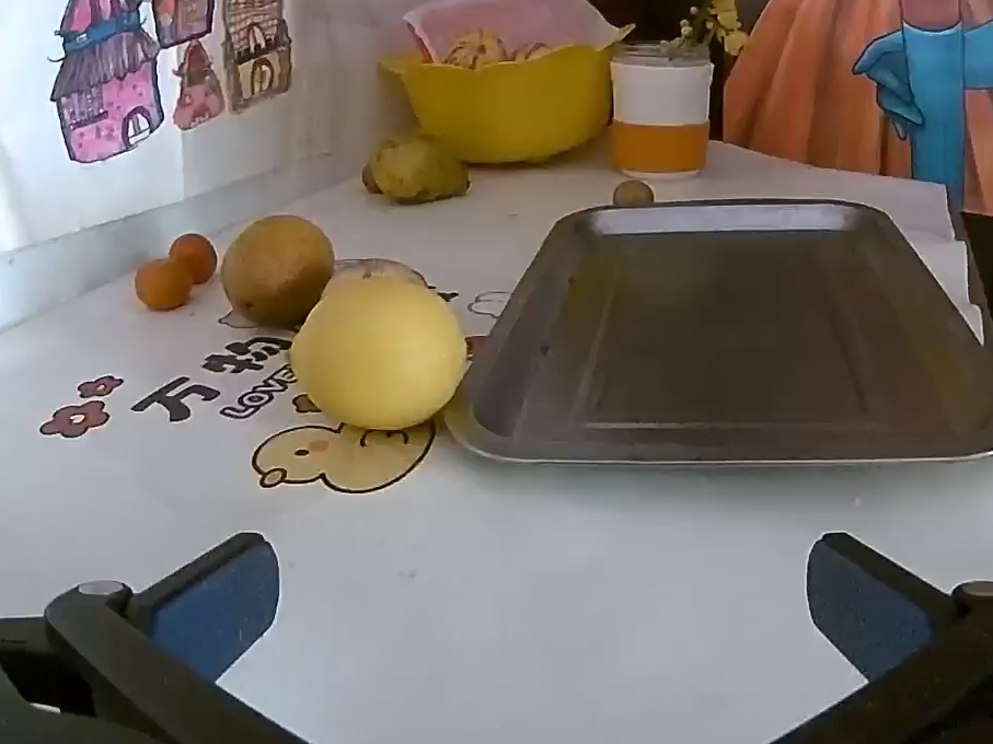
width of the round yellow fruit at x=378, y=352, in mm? 59 mm
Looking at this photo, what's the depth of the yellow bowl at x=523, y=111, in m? 0.64 m
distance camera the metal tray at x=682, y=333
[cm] 37 cm
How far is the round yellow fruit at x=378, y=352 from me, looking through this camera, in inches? 11 in
